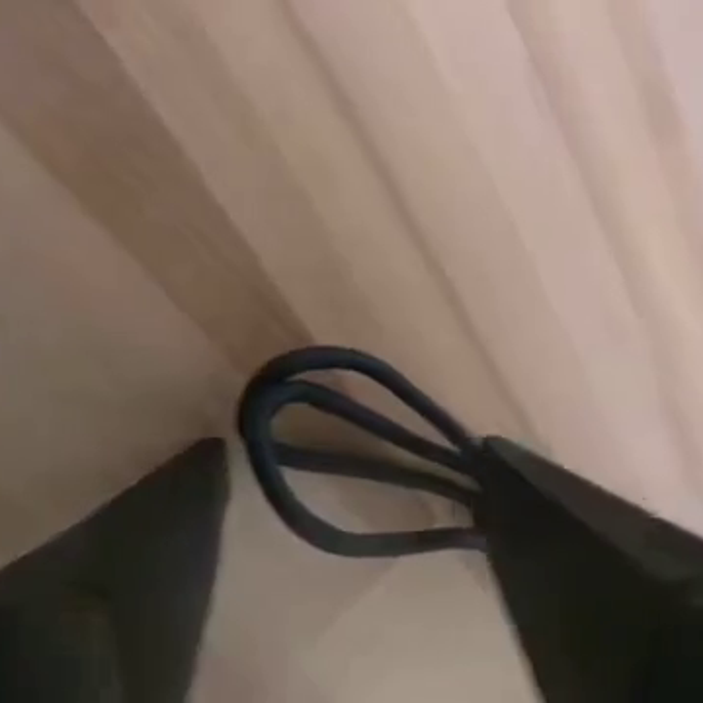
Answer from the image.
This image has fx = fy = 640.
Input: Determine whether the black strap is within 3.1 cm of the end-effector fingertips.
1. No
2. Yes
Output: 2. Yes
